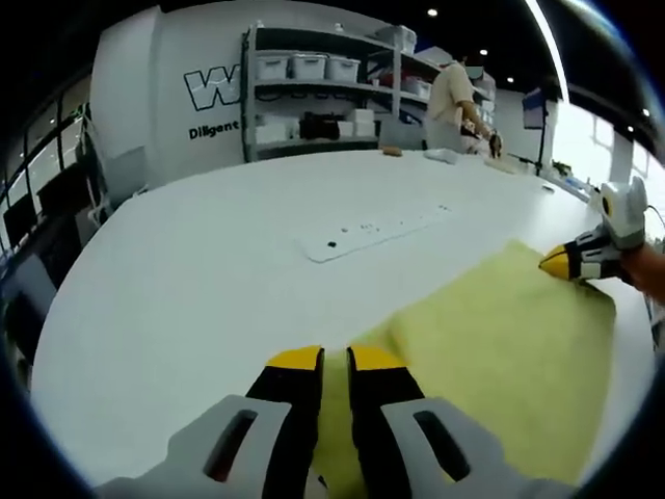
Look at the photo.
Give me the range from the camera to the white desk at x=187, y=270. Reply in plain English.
From where the picture was taken, the white desk at x=187, y=270 is about 202 mm away.
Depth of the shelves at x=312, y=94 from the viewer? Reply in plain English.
The shelves at x=312, y=94 is at a depth of 2021 mm.
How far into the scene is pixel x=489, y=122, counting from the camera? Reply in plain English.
The estimated depth of pixel x=489, y=122 from the camera is 2993 mm.
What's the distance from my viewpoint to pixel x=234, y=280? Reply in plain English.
Measured from the camera, pixel x=234, y=280 is 193 mm away.
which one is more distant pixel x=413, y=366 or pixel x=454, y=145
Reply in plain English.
Out of pixel x=413, y=366 and pixel x=454, y=145, the one further from the camera is pixel x=454, y=145.
